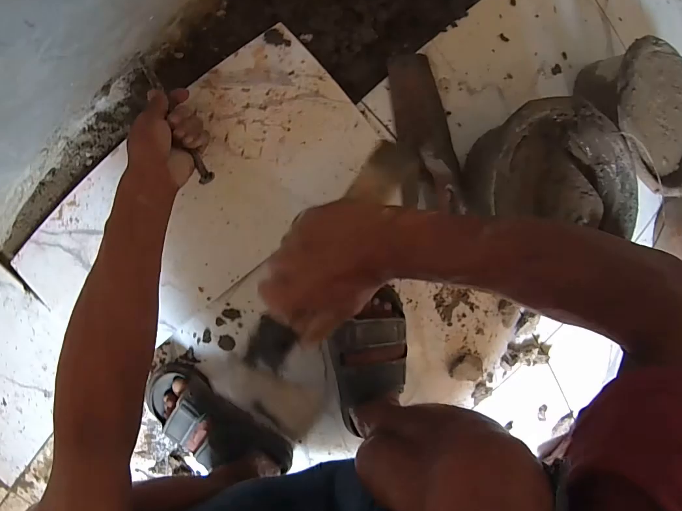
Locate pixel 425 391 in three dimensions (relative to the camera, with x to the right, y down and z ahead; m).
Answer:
(0.146, 0.220, 0.631)

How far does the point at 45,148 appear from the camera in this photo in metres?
0.35

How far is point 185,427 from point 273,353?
297 millimetres

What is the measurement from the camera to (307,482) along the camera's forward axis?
0.42m

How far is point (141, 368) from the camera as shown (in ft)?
0.96

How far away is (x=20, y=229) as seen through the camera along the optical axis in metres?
0.44

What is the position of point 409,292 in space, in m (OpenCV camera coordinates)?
(0.098, 0.051, 0.567)

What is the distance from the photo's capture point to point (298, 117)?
46.6cm

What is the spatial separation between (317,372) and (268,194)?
10.61 inches

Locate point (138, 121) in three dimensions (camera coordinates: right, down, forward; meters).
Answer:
(-0.194, -0.143, 0.351)

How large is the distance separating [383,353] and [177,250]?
0.30 metres

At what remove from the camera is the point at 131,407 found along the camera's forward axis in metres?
0.27

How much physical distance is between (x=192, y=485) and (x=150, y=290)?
0.22 metres

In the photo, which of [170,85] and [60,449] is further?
[170,85]

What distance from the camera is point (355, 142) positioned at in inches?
18.95

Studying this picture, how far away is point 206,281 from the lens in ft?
1.63

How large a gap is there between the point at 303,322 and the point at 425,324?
30.0 cm

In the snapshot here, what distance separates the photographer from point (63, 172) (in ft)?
1.45

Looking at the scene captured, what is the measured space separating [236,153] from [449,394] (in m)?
0.51
